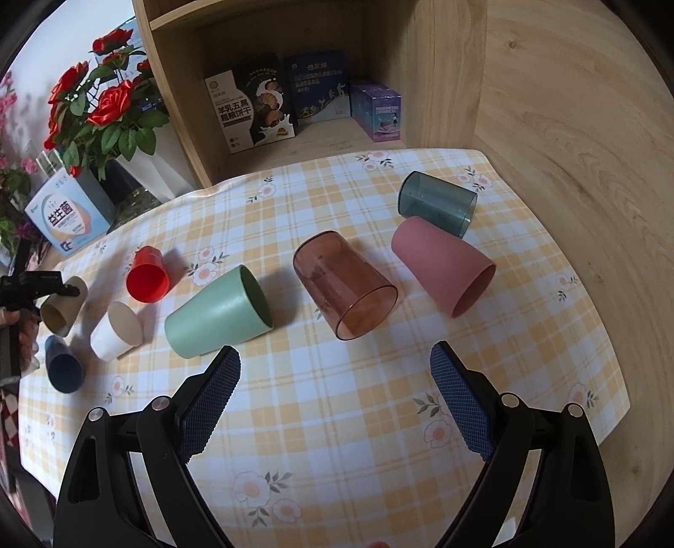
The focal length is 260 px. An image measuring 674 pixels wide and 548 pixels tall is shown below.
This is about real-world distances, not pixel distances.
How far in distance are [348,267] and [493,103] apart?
0.433 m

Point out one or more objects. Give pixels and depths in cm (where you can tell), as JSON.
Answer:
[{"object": "brown clear cup", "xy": [343, 287]}, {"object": "green cup", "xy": [215, 314], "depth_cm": 21.9}, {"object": "pink cup", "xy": [442, 265], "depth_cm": 22.7}, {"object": "checked cloth", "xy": [337, 421], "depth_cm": 21.2}, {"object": "shelf", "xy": [316, 136], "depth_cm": 56.8}]

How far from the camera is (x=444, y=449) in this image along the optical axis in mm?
184

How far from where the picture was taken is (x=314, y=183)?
1.352 ft

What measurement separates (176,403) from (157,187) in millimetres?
499

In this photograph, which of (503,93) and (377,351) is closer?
(377,351)

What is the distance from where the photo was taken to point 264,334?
0.269 m

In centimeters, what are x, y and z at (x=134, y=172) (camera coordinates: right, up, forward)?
(-37.1, 20.3, 35.1)

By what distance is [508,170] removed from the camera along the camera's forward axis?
0.368 metres

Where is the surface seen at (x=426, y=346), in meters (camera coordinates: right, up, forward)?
(0.094, -0.066, 0.243)

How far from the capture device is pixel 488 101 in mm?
336

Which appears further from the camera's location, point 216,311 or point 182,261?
point 182,261

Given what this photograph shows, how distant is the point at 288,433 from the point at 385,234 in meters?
0.260

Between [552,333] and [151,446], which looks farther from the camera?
[552,333]

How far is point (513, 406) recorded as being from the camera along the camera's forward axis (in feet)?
0.205

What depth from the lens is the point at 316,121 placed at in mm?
618

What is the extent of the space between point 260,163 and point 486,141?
48.3 centimetres

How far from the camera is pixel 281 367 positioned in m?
0.247
